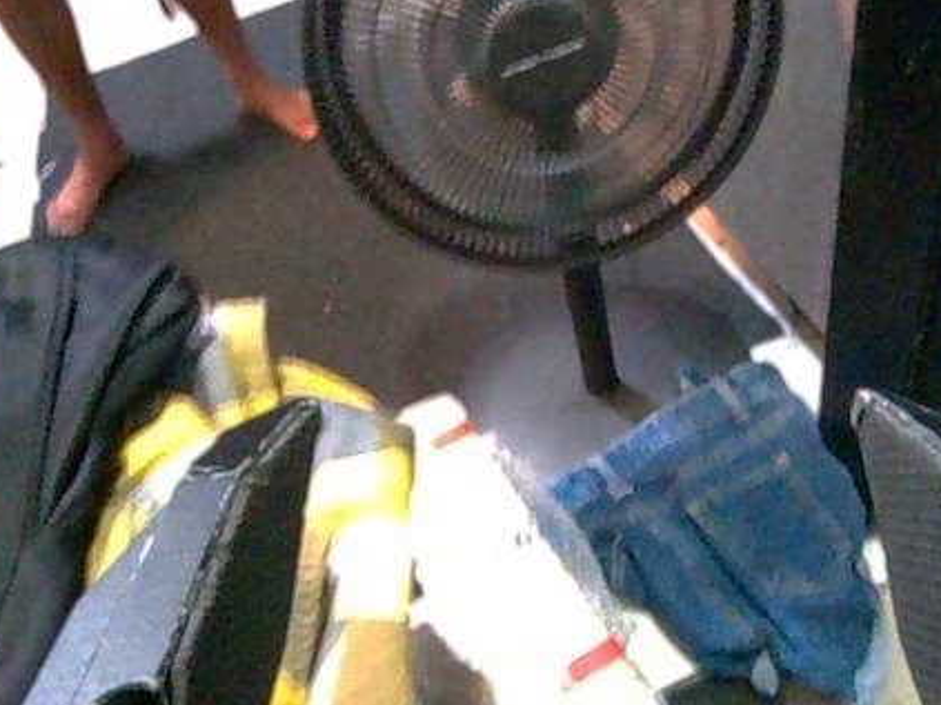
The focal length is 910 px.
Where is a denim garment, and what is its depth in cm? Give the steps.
Pixel: (719, 514)
Edges: (648, 420), (869, 701)
Span in pixels = sqrt((869 - 648)**2 + (701 - 420)**2) = 357 px
Real span ~ 29.4 cm
Distance from the camera = focal length * real span / span in pixels = 910 * 29.4 / 357 = 74.9 cm
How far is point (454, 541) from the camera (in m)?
0.655
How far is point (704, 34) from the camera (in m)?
0.628
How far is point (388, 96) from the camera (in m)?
0.636
